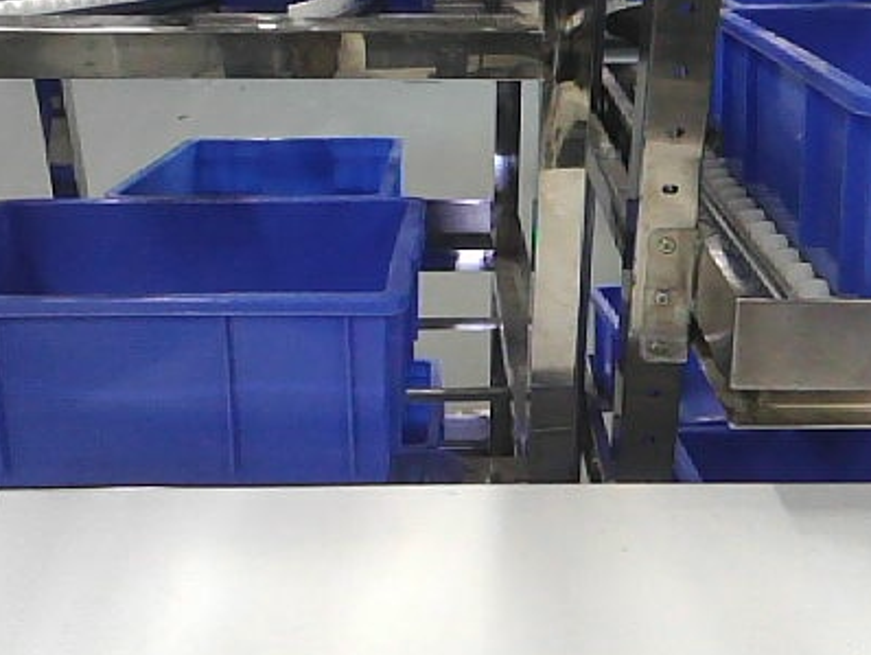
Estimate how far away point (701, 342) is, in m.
0.908
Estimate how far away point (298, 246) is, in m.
1.200
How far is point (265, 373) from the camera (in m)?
0.895
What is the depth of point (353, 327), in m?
0.879
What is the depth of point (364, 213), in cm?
118.5
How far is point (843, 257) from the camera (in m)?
0.792
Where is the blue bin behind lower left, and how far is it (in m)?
(254, 165), 1.615 m
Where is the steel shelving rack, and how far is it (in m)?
(762, 358), 0.770 m
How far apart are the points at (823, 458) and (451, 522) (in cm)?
73.2
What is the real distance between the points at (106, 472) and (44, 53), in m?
0.363
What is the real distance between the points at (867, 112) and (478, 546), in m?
0.412
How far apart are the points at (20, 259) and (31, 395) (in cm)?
35.0
